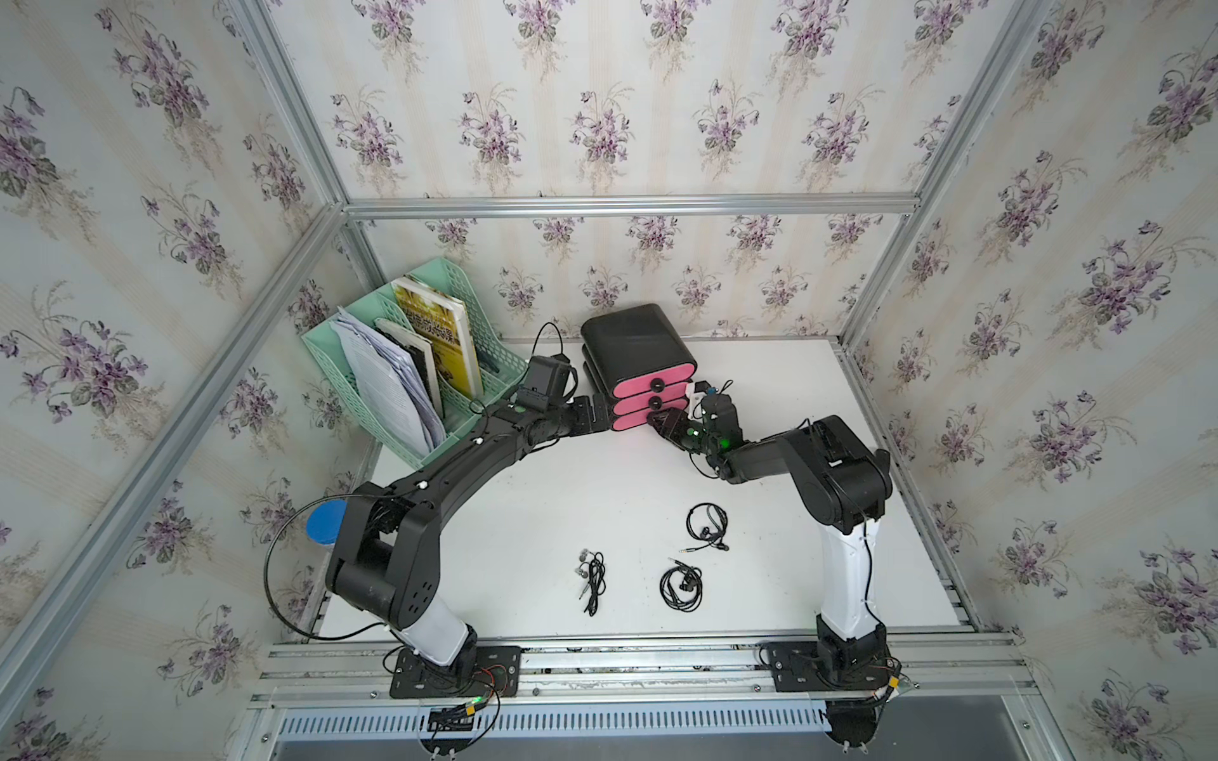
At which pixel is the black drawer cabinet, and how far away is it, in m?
(620, 344), 0.998 m
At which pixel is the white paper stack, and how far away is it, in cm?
(380, 370), 85.1 cm
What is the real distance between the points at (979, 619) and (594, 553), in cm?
71.5
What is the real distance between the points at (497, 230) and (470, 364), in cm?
30.4
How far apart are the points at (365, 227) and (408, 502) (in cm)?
78.0
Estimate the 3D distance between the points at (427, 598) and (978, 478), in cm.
94.8
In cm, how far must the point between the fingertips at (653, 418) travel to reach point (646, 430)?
3.2
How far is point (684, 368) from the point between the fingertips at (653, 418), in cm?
14.5
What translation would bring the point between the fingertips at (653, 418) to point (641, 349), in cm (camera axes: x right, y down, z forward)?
-2.8, -15.1, -3.9
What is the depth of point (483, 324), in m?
1.085
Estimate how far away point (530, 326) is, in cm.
123.5
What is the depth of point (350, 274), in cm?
103.3
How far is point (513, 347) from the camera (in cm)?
127.0
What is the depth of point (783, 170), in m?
0.937
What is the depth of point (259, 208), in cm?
76.4
